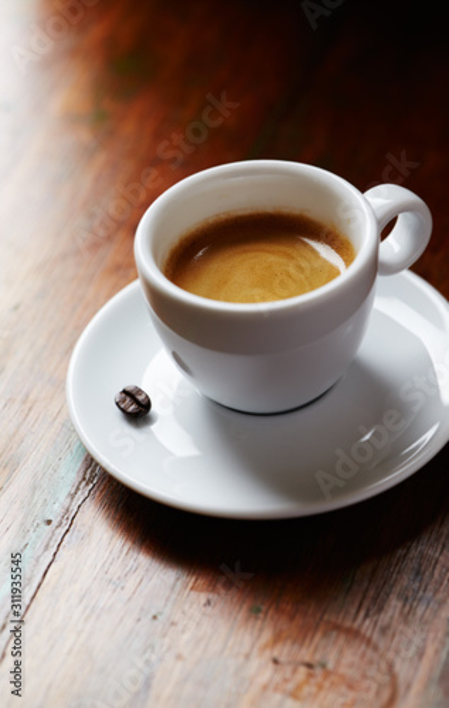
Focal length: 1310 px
<question>Give the true size of the cup rim at (251, 307) along its longest axis. Answer in cm. Roughly is fine. Return JSON.</question>
<answer>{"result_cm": 6}</answer>
<question>Give the true size of the coffee along its longest axis. Answer in cm. Roughly is fine. Return JSON.</question>
<answer>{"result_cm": 6}</answer>
<question>Identify the one closer to the camera: the coffee or the cup rim at (251, 307). Return JSON.</question>
<answer>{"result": "cup rim"}</answer>
<question>I'm wondering whether the white espresso cup is less wide than 5 cm. Return JSON.</question>
<answer>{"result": false}</answer>
